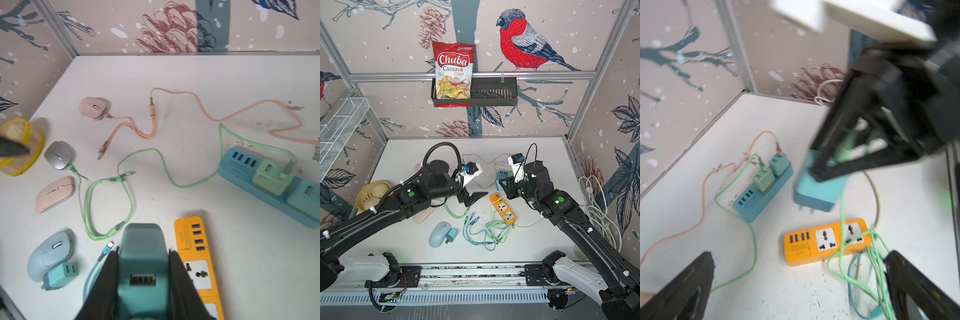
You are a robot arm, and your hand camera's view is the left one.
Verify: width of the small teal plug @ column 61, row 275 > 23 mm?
yes
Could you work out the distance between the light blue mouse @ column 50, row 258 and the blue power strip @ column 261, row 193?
405 mm
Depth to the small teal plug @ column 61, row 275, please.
325 mm
